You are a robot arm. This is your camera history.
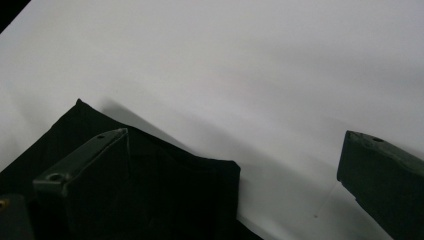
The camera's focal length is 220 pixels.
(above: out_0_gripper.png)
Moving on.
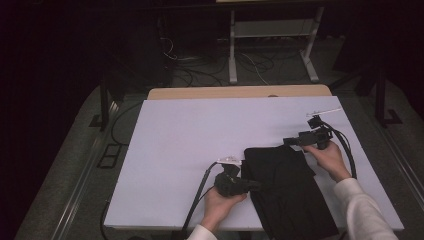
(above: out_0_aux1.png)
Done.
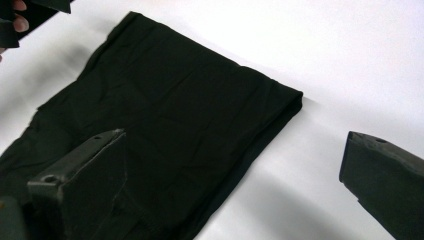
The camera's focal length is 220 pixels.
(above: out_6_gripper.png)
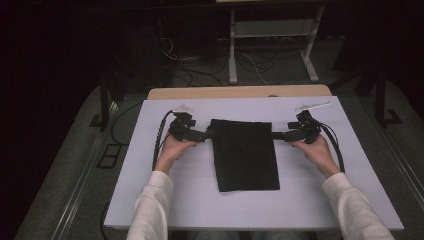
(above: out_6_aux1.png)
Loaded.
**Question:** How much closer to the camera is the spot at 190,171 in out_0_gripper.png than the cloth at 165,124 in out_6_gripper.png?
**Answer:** 54 mm

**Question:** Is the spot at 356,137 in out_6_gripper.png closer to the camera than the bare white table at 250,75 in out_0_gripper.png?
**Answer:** yes

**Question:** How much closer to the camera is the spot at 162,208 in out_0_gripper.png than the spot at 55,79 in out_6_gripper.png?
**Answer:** 174 mm

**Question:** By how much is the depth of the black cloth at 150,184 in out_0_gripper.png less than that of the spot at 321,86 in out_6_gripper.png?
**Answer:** 29 mm

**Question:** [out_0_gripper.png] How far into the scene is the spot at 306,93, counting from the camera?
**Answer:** 132 mm

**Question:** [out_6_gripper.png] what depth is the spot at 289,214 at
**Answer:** 131 mm

